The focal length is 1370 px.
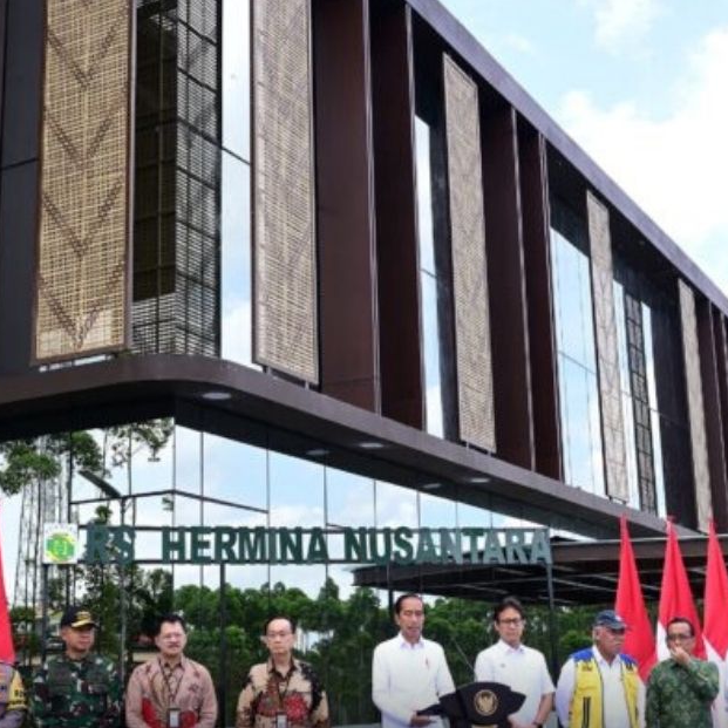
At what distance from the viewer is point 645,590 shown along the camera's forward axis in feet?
93.1

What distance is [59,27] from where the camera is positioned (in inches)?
648

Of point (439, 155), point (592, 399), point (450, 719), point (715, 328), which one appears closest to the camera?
point (450, 719)

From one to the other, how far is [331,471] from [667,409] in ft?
58.0

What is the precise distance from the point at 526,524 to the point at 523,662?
14939 millimetres

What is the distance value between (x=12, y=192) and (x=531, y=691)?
10496 millimetres

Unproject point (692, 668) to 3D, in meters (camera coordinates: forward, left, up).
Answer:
(10.26, -2.45, -2.28)

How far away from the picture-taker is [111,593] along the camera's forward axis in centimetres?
1477

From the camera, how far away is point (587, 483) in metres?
27.7

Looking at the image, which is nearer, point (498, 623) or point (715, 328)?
point (498, 623)

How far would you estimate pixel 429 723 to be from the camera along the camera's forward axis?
382 inches

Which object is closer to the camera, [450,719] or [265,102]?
[450,719]

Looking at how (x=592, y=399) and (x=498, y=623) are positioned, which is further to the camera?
(x=592, y=399)

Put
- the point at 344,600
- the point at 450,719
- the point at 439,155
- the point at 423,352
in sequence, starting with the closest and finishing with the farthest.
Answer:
the point at 450,719, the point at 344,600, the point at 423,352, the point at 439,155

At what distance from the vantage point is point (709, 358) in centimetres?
3646

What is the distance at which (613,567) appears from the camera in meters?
21.9

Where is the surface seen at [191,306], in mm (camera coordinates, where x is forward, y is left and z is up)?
(16124, 2035, 678)

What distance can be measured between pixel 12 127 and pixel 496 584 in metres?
9.78

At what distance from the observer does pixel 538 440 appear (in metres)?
25.4

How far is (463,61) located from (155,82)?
8.50 m

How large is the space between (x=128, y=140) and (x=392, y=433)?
5595 mm

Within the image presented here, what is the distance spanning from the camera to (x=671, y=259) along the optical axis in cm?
3412

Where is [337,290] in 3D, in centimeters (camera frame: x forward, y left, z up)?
(1886, 37, 102)
